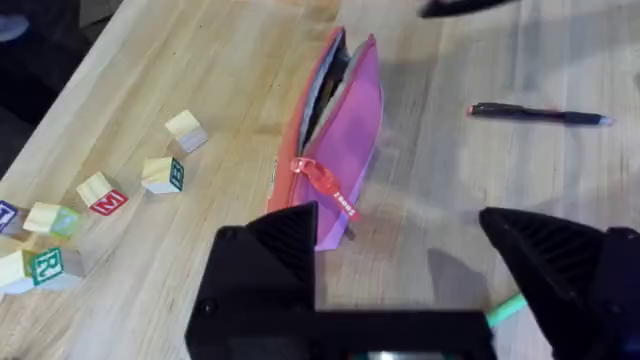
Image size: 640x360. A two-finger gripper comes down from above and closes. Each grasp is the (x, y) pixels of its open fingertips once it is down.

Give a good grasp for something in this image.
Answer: [[87, 212], [129, 181]]

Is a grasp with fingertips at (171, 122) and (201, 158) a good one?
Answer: Yes

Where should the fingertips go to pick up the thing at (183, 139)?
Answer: [[172, 149], [209, 123]]

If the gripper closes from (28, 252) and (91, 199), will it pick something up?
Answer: No

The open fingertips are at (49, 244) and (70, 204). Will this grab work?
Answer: Yes

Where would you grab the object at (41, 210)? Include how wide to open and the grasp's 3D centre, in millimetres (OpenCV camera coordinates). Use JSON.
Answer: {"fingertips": [[51, 248], [62, 201]], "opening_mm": 52, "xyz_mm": [-275, 42, 386]}

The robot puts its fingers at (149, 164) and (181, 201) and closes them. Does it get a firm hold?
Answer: Yes

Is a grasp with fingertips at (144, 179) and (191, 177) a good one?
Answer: Yes

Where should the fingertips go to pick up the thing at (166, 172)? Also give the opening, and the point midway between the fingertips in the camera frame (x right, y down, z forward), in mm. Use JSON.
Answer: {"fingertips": [[167, 210], [171, 151]], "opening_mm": 71, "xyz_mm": [-160, -4, 395]}

